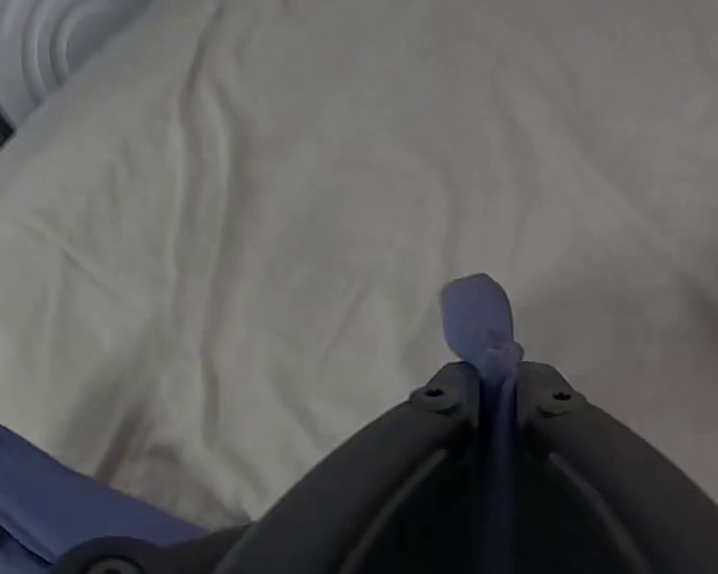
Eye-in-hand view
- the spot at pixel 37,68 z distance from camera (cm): 106.6
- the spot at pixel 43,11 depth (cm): 102.2
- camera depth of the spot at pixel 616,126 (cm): 38.7
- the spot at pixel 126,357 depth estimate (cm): 47.9
